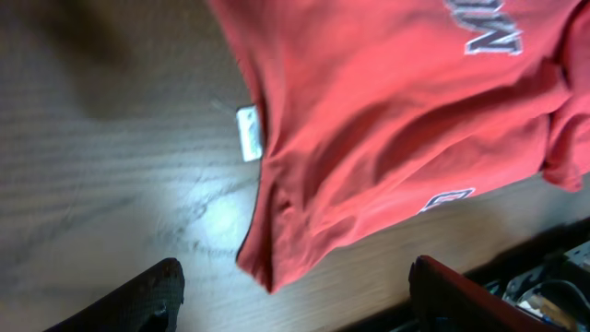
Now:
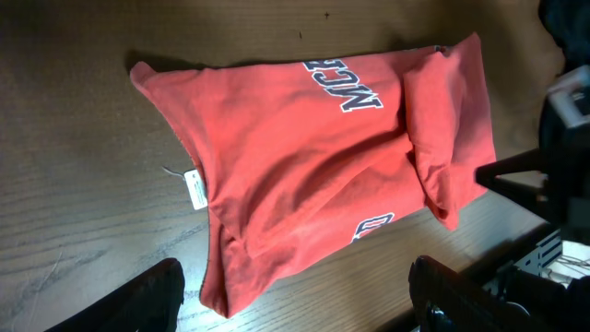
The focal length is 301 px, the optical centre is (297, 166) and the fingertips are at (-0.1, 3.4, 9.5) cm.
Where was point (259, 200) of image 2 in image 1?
[333, 163]
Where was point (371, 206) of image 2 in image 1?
[458, 181]
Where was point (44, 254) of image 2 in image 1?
[53, 196]
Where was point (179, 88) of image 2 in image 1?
out of view
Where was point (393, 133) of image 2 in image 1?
[517, 91]
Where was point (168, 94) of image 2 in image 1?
out of view
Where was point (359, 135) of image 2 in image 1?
[472, 88]
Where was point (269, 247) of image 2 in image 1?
[333, 223]
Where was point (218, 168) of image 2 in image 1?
[285, 111]
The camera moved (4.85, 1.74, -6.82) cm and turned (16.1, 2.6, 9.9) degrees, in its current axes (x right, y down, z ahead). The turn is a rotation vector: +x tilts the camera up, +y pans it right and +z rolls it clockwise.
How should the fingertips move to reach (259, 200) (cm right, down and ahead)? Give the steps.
Match in image 1: (333, 163)
Lens distortion: small
Without the rotation = (333, 163) rotated by (-16.1, -2.6, -9.9) degrees = (327, 244)
Parallax in x = 327 - 259 = 68 px
Pixels from centre = 327 - 297 = 30 px
Depth = (focal length * move right - pixels from centre * move ahead) / parallax = (301 * 4.85 - 30 * (-6.82)) / 68 = (1459.85 - (-204.6)) / 68 = 1664.45 / 68 = 24.5 cm
Right of the camera = (x - centre x) * depth / focal length = (259 - 297) * 24.5 / 301 = -3.1 cm
Down from the camera = (y - centre y) * depth / focal length = (200 - 166) * 24.5 / 301 = 2.8 cm
Offset = (right, down, depth) - fingertips = (-3.1, 2.8, 24.5) - (-0.1, 3.4, 9.5) = (-3.0, -0.6, 15.0) cm
Would the fingertips close on that exact spot? no
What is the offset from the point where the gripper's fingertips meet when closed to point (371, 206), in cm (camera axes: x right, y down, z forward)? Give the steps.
Match in image 1: (458, 181)
Lens distortion: small
Without the rotation = (458, 181) rotated by (-16.1, -2.6, -9.9) degrees = (455, 239)
Parallax in x = 455 - 371 = 84 px
Pixels from centre = 455 - 297 = 158 px
Depth = (focal length * move right - pixels from centre * move ahead) / parallax = (301 * 4.85 - 158 * (-6.82)) / 84 = (1459.85 - (-1077.56)) / 84 = 2537.41 / 84 = 30.2 cm
Right of the camera = (x - centre x) * depth / focal length = (371 - 297) * 30.2 / 301 = 7.4 cm
Down from the camera = (y - centre y) * depth / focal length = (206 - 166) * 30.2 / 301 = 4.0 cm
Offset = (right, down, depth) - fingertips = (7.4, 4.0, 30.2) - (-0.1, 3.4, 9.5) = (7.5, 0.6, 20.7) cm
Would the fingertips close on that exact spot? no
